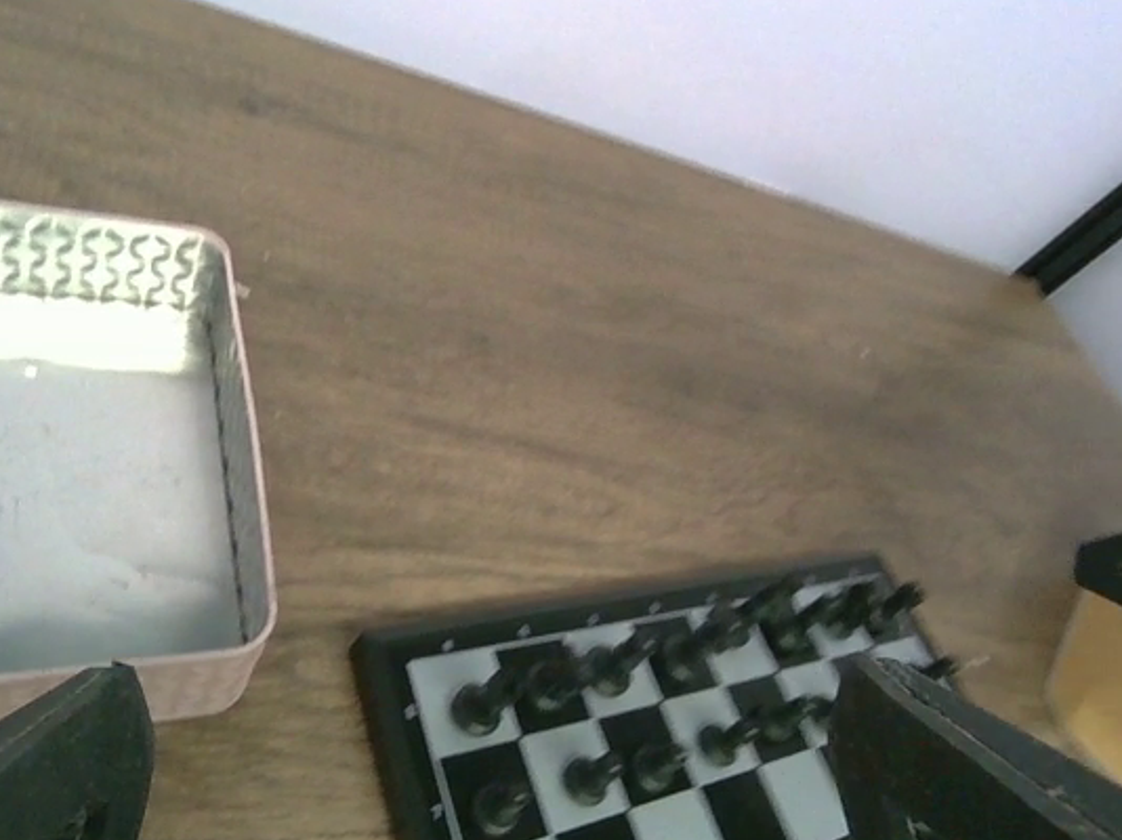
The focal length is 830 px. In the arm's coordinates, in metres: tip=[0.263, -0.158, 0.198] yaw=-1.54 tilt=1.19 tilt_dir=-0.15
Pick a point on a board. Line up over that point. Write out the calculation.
Board: pixel (746, 834)
Going straight down, the gripper lands: below the picture
Error right in the picture ≈ 0.172 m
Error up in the picture ≈ 0.042 m
Picture right, in the arm's axes = (cos(yaw), sin(yaw)) = (cos(-1.54), sin(-1.54)) = (0.031, -1.000)
Picture up, in the arm's axes = (-sin(yaw), cos(yaw)) = (1.000, 0.031)
Move = error right × picture right + error up × picture up = 0.172 × (0.031, -1.000) + 0.042 × (1.000, 0.031) = (0.047, -0.171) m
New position = tip + move = (0.263, -0.158) + (0.047, -0.171) = (0.310, -0.329) m
Distance to move = √(0.047² + (-0.171)²) = 0.177 m
Lined up to begin with (within 0.02 m)? 0.177 ≥ 0.02, so no
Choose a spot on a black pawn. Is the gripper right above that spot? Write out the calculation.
Black pawn: pixel (589, 778)
Going straight down, the gripper lands: below the picture
Error right in the picture ≈ 0.107 m
Error up in the picture ≈ 0.052 m
Picture right, in the arm's axes = (cos(yaw), sin(yaw)) = (cos(-1.54), sin(-1.54)) = (0.031, -1.000)
Picture up, in the arm's axes = (-sin(yaw), cos(yaw)) = (1.000, 0.031)
Move = error right × picture right + error up × picture up = 0.107 × (0.031, -1.000) + 0.052 × (1.000, 0.031) = (0.055, -0.105) m
New position = tip + move = (0.263, -0.158) + (0.055, -0.105) = (0.318, -0.263) m
Distance to move = √(0.055² + (-0.105)²) = 0.119 m
Lined up (within 0.02 m)? 0.119 ≥ 0.02, so no
